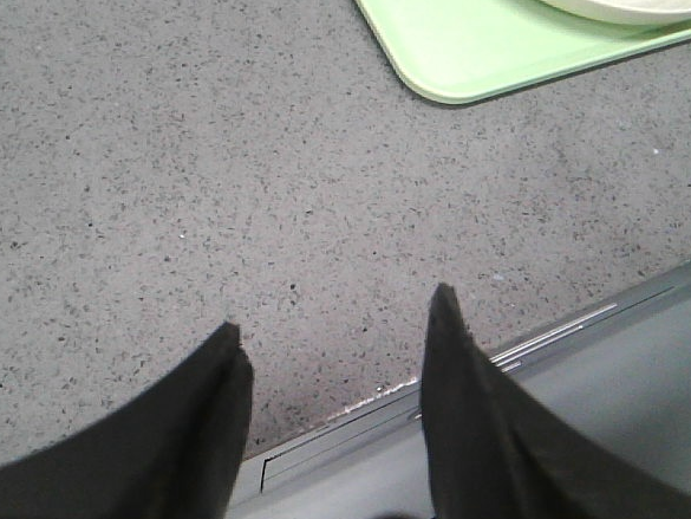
Q1. Along the viewing direction, how far away is point 627,500? Round it. Answer in a sentence.
A1. The distance between the camera and point 627,500 comes out to 0.07 m.

Q2. distance from point 379,170 to point 673,150? Round it. Answer in a sentence.
A2. From point 379,170 to point 673,150 it is 0.18 m.

Q3. Could you work out the distance between point 31,388 and point 548,46? Round it. Answer in a sentence.
A3. From point 31,388 to point 548,46 it is 0.34 m.

Q4. Is point 538,310 set back farther from the camera than point 31,388?
A4. Yes

